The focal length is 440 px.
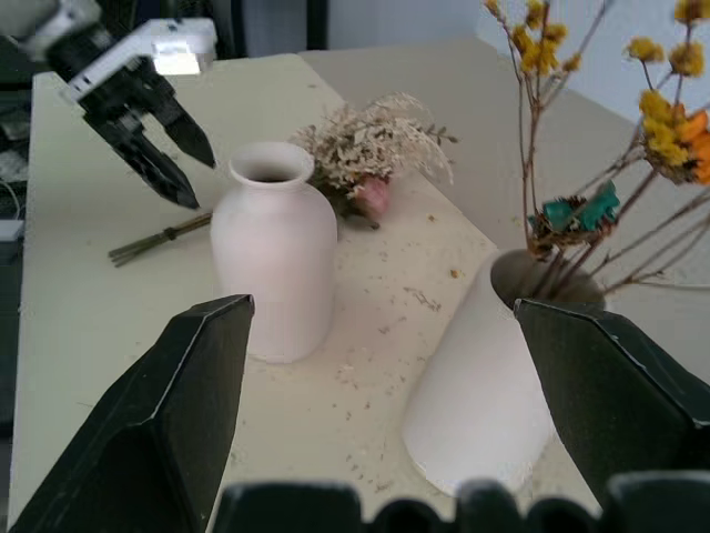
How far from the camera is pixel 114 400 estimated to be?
0.061 meters

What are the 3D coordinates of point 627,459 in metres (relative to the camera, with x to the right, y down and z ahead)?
(0.044, 0.031, 0.068)

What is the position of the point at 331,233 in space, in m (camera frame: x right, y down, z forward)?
(-0.011, -0.019, 0.267)

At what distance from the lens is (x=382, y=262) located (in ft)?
1.321

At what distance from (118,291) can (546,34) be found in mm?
335

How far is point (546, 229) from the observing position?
178 mm

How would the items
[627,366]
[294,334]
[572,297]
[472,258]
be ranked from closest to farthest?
[627,366]
[572,297]
[294,334]
[472,258]

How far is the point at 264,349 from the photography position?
301mm

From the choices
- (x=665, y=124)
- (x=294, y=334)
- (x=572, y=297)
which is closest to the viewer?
(x=665, y=124)

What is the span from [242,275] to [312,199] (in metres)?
0.062

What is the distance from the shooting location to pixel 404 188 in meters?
0.494

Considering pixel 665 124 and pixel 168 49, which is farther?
pixel 168 49

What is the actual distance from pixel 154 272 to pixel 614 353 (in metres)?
0.359

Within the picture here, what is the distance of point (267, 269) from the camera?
25.3 cm

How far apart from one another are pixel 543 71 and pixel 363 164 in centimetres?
24.7

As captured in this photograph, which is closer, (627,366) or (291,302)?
(627,366)

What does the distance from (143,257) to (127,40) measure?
0.170 m

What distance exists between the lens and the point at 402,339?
1.127 feet

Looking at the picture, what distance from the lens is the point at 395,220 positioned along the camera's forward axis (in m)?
0.449

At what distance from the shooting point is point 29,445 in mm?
255

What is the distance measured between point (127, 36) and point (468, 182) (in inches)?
14.71

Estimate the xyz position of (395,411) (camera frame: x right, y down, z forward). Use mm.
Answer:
(32, 100, 299)
